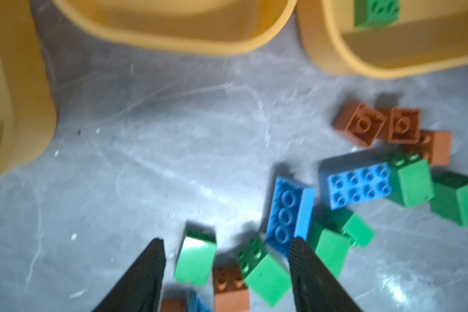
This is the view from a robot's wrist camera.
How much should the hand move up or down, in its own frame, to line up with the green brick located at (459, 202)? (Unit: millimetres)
The gripper's vertical error to the green brick located at (459, 202), expressed in its own frame, is 72 millimetres down.
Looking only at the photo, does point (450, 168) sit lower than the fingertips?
No.
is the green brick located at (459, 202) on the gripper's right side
Yes.
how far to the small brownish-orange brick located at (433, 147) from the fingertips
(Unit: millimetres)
The fingertips are 230 millimetres from the small brownish-orange brick located at (433, 147).
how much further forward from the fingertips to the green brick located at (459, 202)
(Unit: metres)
About 0.097 metres.
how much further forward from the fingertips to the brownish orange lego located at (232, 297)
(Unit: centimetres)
4.7 centimetres ahead.
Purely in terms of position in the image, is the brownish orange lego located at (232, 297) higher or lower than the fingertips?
In the image, the brownish orange lego located at (232, 297) appears lower than the fingertips.
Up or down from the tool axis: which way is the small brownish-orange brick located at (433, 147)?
In the gripper's frame, pointing straight at the small brownish-orange brick located at (433, 147) requires the gripper to move down.
